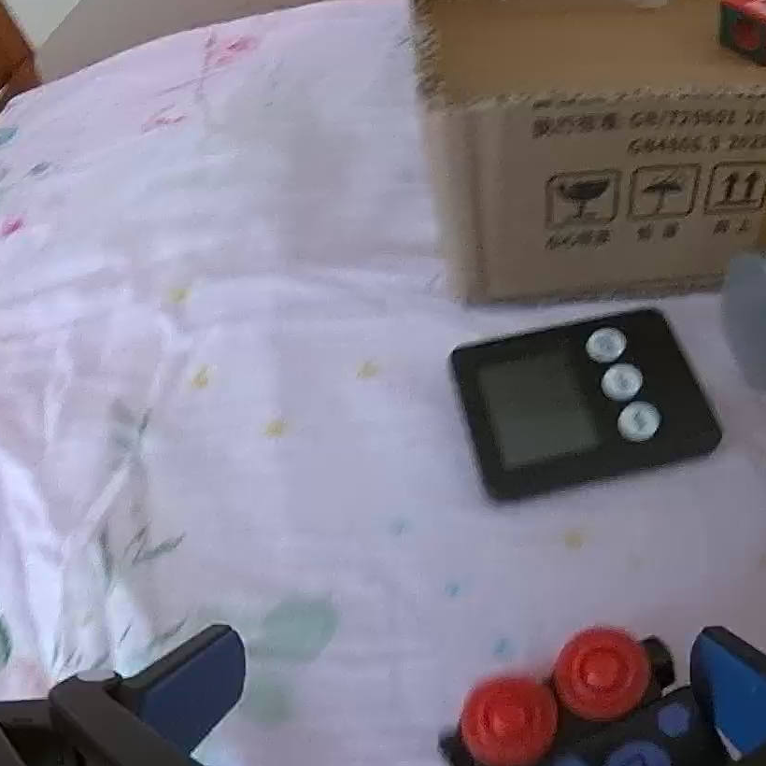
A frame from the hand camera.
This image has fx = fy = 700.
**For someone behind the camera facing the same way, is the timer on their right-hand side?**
yes

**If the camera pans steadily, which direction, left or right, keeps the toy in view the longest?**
right

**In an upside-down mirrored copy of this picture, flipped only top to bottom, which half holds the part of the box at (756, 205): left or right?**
right

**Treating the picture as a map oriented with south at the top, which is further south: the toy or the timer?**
the timer

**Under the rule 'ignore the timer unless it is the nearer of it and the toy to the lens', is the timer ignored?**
yes

